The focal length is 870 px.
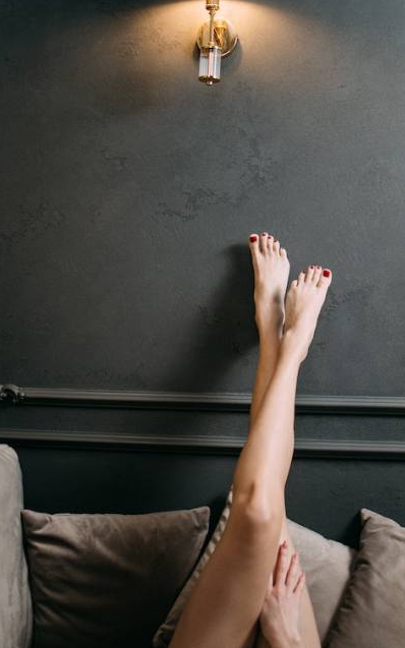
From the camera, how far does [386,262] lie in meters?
2.41

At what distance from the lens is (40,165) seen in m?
2.46

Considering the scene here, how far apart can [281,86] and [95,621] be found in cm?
151

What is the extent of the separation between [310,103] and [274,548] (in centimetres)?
121

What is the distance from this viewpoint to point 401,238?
2.41 meters

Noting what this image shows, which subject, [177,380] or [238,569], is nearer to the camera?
[238,569]

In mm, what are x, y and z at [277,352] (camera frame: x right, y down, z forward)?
(197, 75, 2297)

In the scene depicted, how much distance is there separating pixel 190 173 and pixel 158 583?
3.63ft

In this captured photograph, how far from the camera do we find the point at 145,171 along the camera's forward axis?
245 centimetres

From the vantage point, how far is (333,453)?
242 centimetres

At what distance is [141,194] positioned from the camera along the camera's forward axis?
2445 mm

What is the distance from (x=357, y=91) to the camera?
2.40 metres

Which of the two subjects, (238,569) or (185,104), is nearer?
(238,569)

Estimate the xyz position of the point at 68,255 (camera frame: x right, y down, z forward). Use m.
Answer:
(-0.38, -0.19, 2.46)

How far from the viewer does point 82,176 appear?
8.05 ft

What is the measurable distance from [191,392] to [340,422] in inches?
16.5

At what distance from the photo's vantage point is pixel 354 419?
242cm

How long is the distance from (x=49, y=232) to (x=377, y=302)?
0.94m

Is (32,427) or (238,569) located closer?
(238,569)

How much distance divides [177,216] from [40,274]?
1.39 ft

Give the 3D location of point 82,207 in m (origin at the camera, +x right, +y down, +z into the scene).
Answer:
(-0.34, -0.33, 2.45)
